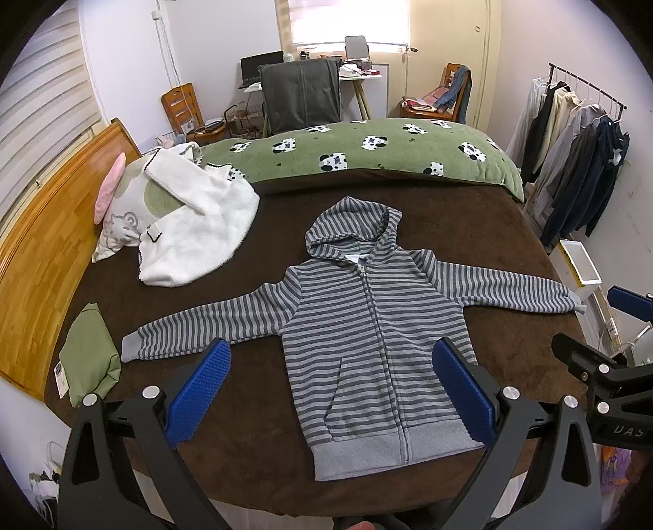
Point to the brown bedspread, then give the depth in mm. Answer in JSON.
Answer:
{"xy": [469, 220], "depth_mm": 756}

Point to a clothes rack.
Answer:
[571,150]

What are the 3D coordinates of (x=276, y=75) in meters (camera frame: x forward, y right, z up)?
(1.055, -0.282, 1.084)

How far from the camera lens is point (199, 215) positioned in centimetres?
78.6

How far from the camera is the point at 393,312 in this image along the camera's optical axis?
22.55 inches

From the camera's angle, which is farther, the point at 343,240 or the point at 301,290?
the point at 343,240

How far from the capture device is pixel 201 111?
1.807m

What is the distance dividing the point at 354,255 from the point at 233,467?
61.3cm

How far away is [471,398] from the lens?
0.233ft

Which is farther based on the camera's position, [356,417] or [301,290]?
[301,290]

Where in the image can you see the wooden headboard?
(44,228)

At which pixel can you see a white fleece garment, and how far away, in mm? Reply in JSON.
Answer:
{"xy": [196, 228], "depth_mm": 777}

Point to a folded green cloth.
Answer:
[87,354]

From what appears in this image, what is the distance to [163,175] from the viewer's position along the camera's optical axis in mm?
748

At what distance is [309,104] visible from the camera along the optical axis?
1241mm

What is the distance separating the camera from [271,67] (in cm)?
101.7

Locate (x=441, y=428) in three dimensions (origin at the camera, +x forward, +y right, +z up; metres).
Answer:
(0.382, 0.223, -0.310)

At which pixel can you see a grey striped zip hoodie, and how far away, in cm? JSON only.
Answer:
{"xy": [367, 321], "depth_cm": 56.1}

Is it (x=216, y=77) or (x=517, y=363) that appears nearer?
(x=517, y=363)

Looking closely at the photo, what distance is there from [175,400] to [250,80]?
2266 millimetres

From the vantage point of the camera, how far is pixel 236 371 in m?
0.514

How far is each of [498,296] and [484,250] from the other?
177 mm
